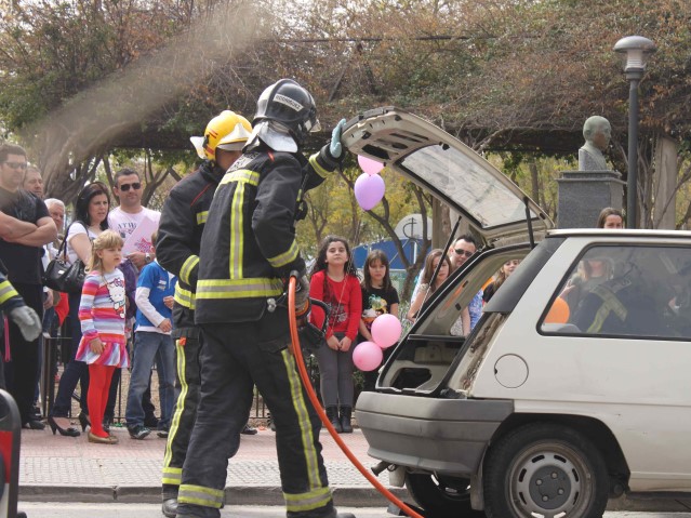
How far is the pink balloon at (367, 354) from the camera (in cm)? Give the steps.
Edge pixels: (351, 356), (383, 356)
True size ≈ 26.3 cm
Size in pixels = 383 − 351 = 32 px
Focal length ≈ 1790 px
Depth = focal length × true size / size in pixels = 1790 × 26.3 / 32 = 1471.2 cm
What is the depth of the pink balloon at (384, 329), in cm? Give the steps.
Edge pixels: (384, 313), (384, 349)
True size ≈ 30.5 cm
Size in pixels = 349 − 313 = 36 px
Depth = focal length × true size / size in pixels = 1790 × 30.5 / 36 = 1516.5 cm
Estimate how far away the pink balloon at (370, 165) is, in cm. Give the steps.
Edge pixels: (357, 158), (384, 168)
True size ≈ 20.8 cm
Size in pixels = √((384 − 357)² + (168 − 158)²) = 29 px
Depth = focal length × true size / size in pixels = 1790 × 20.8 / 29 = 1283.9 cm
